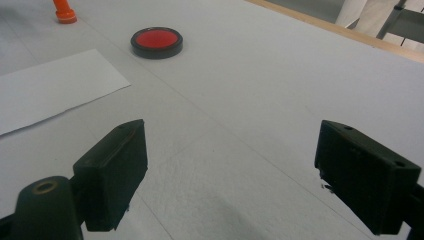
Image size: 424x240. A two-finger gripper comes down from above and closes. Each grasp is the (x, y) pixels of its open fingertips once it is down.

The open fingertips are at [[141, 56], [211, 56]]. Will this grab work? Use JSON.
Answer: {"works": false, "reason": "slips"}

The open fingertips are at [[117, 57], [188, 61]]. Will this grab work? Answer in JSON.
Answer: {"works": false, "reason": "slips"}

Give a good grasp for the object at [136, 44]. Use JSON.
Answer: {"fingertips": [[123, 47], [189, 42]]}

